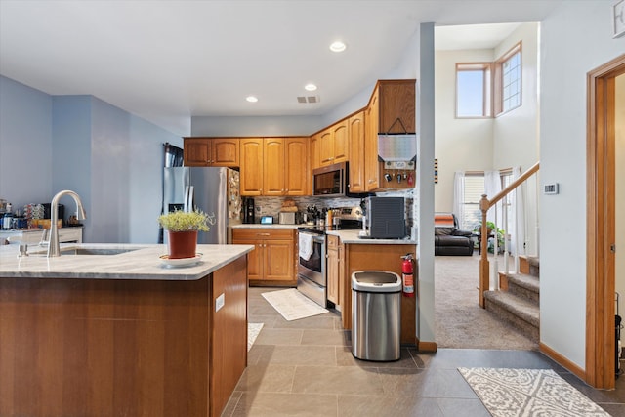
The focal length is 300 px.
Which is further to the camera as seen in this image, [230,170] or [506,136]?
[506,136]

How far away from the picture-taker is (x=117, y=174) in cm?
477

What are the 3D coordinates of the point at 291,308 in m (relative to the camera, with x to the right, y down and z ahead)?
(-0.25, 1.21, 3.61)

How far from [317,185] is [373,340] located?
266 cm

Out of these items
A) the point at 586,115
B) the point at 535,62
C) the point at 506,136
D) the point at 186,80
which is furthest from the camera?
the point at 506,136

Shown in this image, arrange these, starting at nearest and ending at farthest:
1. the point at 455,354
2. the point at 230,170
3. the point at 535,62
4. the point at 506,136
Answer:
the point at 455,354
the point at 230,170
the point at 535,62
the point at 506,136

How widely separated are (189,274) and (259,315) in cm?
220

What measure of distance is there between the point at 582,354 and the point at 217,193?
4.28 metres

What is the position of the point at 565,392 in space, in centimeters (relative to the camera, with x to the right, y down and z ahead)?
(166, 120, 196)

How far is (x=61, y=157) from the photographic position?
414 centimetres

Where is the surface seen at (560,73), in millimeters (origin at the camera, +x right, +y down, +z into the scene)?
(1910, -1040, 2301)

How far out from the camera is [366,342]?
2.38 metres

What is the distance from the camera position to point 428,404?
73.0 inches

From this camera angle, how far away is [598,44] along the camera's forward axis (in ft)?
6.53

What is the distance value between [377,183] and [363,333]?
1.38m

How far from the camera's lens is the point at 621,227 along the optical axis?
7.43ft

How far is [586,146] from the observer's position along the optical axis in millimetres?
2070

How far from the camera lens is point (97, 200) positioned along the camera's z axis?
4289 millimetres

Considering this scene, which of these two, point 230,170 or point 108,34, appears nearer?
point 108,34

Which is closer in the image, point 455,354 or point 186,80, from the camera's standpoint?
point 455,354

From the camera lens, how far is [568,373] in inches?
85.8

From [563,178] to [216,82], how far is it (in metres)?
3.72

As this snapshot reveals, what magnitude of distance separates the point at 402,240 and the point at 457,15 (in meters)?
1.95
